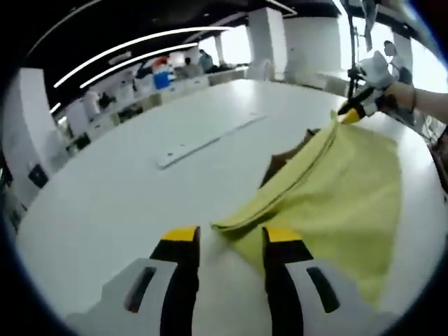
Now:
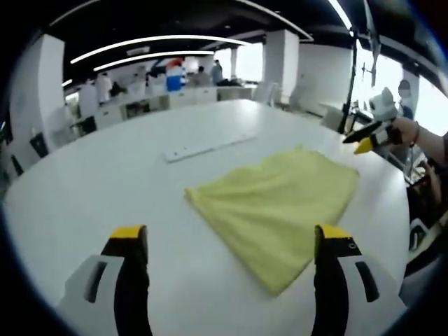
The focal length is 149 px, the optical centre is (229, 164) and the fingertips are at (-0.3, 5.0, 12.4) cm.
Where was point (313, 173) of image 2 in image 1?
[352, 153]
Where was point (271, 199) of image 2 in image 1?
[321, 200]
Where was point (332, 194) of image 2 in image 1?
[381, 177]
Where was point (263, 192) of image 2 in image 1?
[310, 194]
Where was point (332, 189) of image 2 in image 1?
[381, 168]
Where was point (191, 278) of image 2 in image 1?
out of view
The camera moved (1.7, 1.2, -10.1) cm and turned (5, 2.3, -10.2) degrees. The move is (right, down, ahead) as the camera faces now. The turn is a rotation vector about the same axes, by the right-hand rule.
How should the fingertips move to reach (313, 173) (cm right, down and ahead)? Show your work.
Match in image 1: (352, 153)
Lens distortion: too large to triangulate
Depth by eye ~ 30.7 cm
Right of the camera ~ 19.4 cm
Down from the camera ~ 2.0 cm
From the fingertips = (right, down, depth) - fingertips = (19.4, 2.0, 30.7) - (-0.3, 5.0, 12.4) = (19.7, -3.0, 18.3) cm
Between the fingers? no
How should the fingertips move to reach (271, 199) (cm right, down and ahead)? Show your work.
Match in image 1: (321, 200)
Lens distortion: too large to triangulate
Depth by eye ~ 24.6 cm
Right of the camera ~ 7.2 cm
Down from the camera ~ 6.0 cm
From the fingertips = (right, down, depth) - fingertips = (7.2, 6.0, 24.6) - (-0.3, 5.0, 12.4) = (7.5, 1.0, 12.2) cm
Between the fingers? no
